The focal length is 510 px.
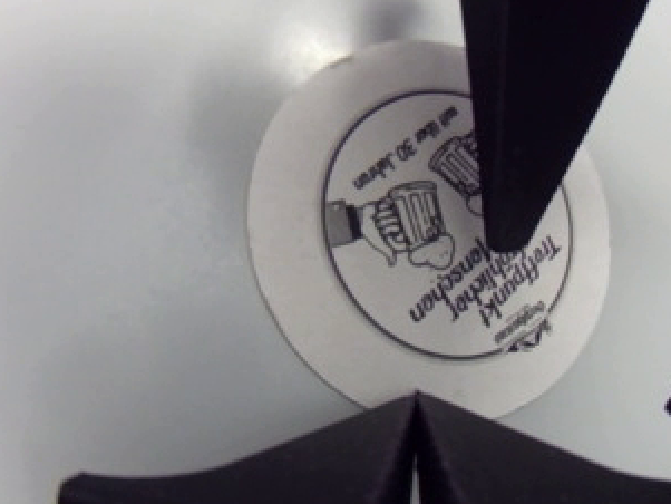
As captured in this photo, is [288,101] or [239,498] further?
[288,101]

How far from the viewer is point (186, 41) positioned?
0.120m

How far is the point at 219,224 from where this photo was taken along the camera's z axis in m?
0.113

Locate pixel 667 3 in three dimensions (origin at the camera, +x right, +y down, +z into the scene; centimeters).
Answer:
(15.3, -12.3, 18.2)

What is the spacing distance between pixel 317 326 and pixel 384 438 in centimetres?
3.2

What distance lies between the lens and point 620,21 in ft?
0.321

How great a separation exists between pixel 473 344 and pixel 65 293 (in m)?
0.097

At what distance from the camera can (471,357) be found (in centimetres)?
12.0

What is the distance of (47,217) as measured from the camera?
0.340 feet

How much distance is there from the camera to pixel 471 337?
0.395ft

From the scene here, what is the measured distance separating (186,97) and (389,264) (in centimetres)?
6.5

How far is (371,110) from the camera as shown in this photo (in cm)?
13.4

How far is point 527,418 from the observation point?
12.1cm

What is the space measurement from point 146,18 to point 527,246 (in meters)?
0.119

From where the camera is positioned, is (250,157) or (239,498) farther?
(250,157)

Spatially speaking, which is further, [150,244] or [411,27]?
[411,27]

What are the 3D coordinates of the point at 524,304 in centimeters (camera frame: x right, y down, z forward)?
(4.9, 1.4, 12.5)

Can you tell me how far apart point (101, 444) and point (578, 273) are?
131 mm

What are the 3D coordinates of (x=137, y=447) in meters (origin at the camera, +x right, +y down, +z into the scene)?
(-0.044, 0.041, 0.099)

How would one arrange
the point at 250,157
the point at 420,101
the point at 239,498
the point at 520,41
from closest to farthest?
the point at 239,498 < the point at 520,41 < the point at 250,157 < the point at 420,101

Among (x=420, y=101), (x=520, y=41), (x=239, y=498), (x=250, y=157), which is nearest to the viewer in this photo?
(x=239, y=498)

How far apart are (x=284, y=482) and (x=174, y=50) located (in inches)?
4.12

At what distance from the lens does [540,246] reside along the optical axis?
5.09 inches
